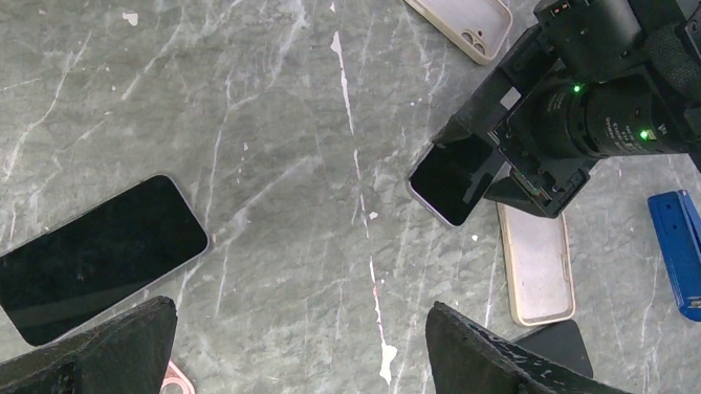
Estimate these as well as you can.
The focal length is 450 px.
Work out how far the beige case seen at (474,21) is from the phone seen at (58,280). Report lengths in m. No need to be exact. 0.47 metres
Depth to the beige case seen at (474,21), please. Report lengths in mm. 475 millimetres
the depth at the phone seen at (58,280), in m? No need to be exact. 0.32 metres
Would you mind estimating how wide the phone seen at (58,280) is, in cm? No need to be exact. 7 centimetres
